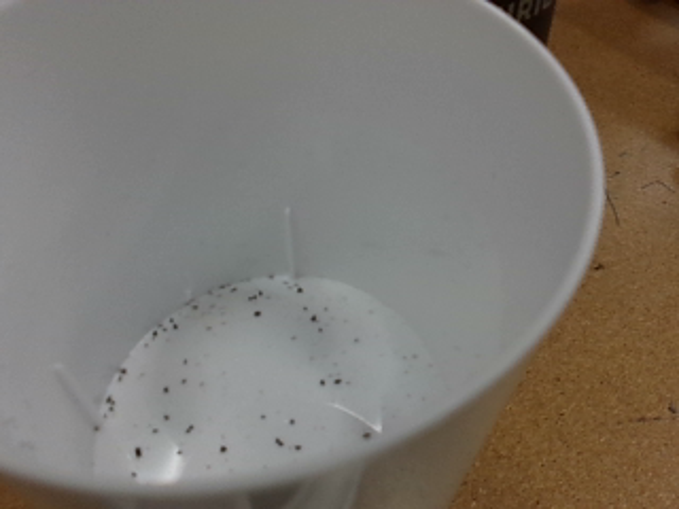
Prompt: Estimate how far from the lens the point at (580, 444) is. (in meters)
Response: 0.381 meters.

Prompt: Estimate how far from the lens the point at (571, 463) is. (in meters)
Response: 0.373 meters.

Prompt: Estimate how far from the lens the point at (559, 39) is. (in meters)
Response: 0.730 meters.

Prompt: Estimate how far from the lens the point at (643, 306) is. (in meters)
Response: 0.454 meters.

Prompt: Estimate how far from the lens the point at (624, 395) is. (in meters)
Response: 0.404 meters.

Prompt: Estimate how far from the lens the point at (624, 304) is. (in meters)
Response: 0.456 meters.

